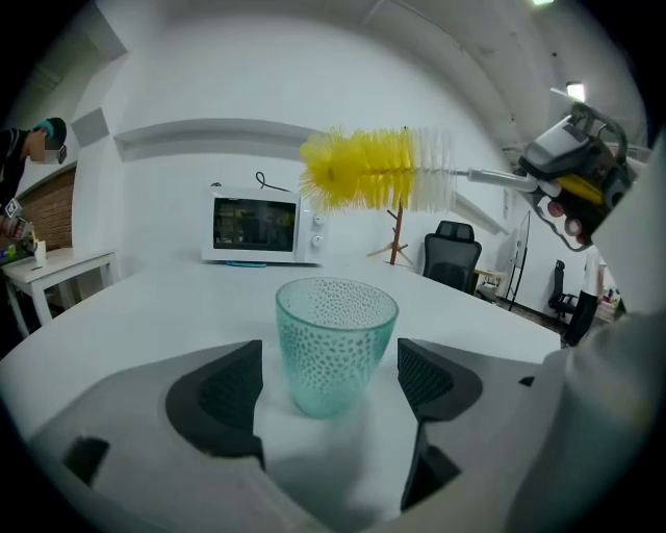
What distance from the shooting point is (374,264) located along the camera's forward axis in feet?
2.379

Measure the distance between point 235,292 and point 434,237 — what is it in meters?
1.540

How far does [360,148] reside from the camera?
10.6cm

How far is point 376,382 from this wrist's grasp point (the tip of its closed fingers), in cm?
7.8

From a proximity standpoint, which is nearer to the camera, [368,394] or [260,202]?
[368,394]

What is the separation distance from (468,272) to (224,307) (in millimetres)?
1548

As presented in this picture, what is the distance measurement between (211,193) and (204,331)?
17.37 inches

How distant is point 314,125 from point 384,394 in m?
1.113

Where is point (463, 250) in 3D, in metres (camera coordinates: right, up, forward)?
(1.132, 0.131, 1.141)

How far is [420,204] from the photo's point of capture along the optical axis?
103 millimetres

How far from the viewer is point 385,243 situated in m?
1.223

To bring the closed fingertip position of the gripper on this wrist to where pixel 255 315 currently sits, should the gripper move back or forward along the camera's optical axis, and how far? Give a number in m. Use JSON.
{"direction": "forward", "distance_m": 0.115}

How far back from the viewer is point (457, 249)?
3.888 ft

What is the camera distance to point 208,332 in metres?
0.163

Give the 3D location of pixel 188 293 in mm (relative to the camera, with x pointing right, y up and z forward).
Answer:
(-286, -55, 243)

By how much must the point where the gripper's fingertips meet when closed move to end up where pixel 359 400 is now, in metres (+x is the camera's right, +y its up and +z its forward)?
(0.015, -0.068, 0.004)

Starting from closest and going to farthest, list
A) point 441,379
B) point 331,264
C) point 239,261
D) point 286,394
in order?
1. point 441,379
2. point 286,394
3. point 239,261
4. point 331,264

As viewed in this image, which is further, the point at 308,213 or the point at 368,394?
the point at 308,213

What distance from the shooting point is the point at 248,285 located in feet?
1.080

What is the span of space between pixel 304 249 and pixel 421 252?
1294mm

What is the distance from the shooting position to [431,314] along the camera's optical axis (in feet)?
0.927

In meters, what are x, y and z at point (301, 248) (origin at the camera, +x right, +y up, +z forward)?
(-0.110, 0.058, 0.520)

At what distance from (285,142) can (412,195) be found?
1.072 metres

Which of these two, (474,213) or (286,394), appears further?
(474,213)

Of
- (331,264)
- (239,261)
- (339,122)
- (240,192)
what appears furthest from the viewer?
(339,122)

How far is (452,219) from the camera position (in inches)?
58.10

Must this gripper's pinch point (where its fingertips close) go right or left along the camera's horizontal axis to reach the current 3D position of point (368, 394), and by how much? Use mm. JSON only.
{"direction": "right", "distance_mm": 25}
